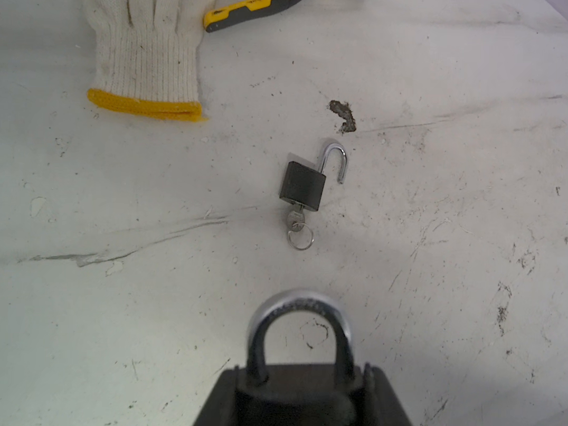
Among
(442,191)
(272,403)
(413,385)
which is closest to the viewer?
(272,403)

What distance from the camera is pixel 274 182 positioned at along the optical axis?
276mm

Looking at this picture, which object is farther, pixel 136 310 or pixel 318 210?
pixel 318 210

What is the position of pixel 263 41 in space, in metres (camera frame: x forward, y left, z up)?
(0.278, 0.016, 0.128)

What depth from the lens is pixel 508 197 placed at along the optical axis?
1.232 ft

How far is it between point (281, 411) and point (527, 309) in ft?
1.304

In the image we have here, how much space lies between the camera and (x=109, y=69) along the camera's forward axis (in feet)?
0.748

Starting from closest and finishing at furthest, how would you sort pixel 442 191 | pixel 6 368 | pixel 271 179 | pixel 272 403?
pixel 272 403 < pixel 6 368 < pixel 271 179 < pixel 442 191

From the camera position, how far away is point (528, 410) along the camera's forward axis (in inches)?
14.42

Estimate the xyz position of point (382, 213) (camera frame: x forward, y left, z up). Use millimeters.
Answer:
(312, -88, 1)

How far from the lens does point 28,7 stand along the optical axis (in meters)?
0.222

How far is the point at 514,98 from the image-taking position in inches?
15.34

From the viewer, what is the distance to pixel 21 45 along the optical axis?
0.722 ft

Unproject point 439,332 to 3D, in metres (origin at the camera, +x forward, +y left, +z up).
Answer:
(0.329, -0.145, -0.102)

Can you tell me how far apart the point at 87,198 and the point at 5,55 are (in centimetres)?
9.1

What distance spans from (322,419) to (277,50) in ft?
0.856

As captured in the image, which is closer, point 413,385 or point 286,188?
point 286,188

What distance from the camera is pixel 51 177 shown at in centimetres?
22.3

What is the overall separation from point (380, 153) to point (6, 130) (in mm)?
268

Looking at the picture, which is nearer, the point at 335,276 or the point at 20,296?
the point at 20,296

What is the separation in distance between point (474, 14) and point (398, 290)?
29.7cm

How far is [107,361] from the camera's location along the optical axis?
23.0 cm

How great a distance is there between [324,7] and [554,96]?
1.069 ft
